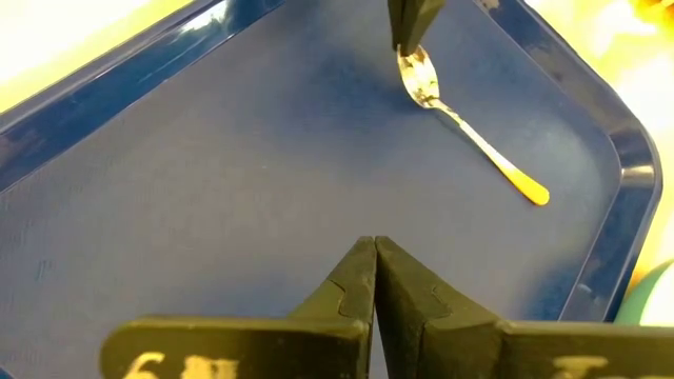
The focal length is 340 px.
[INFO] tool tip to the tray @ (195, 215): 124mm
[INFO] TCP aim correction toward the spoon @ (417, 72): right 46mm, up 53mm
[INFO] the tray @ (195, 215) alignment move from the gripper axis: left 92mm, down 23mm
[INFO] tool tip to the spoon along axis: 167mm
